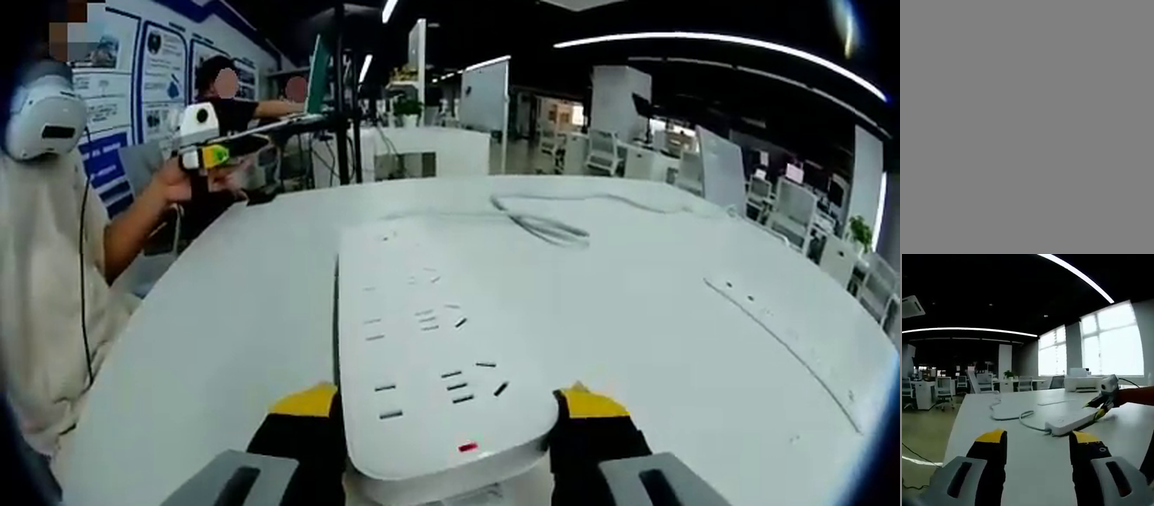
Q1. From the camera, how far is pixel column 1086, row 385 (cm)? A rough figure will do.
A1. 118 cm.

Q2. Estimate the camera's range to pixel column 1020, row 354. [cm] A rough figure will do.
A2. 646 cm.

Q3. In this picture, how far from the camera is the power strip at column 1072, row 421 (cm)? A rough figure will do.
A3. 32 cm.

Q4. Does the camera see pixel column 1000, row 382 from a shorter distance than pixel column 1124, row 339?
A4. No.

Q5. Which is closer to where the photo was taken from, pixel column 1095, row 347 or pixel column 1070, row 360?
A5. Pixel column 1095, row 347.

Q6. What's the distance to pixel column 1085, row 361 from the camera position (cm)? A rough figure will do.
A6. 294 cm.

